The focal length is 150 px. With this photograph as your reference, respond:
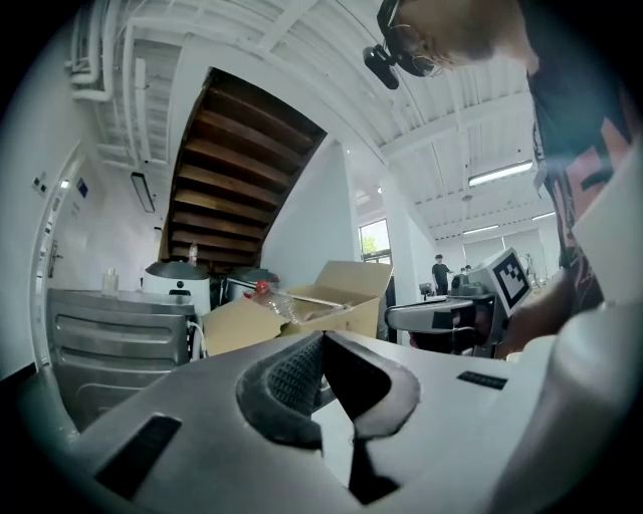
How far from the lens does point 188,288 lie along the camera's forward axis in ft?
2.831

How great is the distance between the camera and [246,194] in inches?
60.24

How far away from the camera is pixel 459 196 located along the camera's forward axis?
2373 millimetres

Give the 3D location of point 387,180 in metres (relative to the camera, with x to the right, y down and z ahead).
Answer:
(0.872, -1.034, 1.841)

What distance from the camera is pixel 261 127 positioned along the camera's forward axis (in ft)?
3.816

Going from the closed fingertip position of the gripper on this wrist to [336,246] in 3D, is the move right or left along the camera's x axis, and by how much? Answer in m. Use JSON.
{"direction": "right", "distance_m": 0.105}

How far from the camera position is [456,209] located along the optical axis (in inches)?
117.28

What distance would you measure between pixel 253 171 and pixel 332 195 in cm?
87.0

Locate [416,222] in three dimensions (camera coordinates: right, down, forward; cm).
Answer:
(214.5, -78.0, 312.0)

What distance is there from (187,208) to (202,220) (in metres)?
0.233

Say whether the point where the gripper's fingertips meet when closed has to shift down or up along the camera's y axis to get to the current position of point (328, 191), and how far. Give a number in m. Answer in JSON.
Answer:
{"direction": "up", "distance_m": 0.700}

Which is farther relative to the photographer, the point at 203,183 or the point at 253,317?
the point at 203,183

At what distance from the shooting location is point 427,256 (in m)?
5.491

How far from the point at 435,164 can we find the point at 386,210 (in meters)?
1.239

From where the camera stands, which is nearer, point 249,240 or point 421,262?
point 249,240

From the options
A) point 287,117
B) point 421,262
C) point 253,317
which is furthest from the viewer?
point 421,262

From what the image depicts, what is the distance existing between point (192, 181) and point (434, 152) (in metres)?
3.014

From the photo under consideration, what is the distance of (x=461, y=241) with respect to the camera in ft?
15.213

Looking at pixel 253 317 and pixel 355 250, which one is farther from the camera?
pixel 355 250

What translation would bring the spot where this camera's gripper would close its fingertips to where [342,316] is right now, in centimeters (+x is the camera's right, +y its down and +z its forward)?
(6.7, 18.5, 46.0)

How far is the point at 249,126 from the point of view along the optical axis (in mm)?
1126

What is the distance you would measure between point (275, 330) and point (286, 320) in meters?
0.057

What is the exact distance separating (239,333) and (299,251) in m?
1.261

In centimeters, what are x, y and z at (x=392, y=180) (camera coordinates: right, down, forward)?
(92.4, -101.6, 179.4)

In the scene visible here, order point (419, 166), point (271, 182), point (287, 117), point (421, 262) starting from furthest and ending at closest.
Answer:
point (421, 262) > point (419, 166) > point (271, 182) > point (287, 117)

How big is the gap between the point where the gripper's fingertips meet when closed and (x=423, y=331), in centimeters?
11.8

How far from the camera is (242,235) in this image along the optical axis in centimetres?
200.0
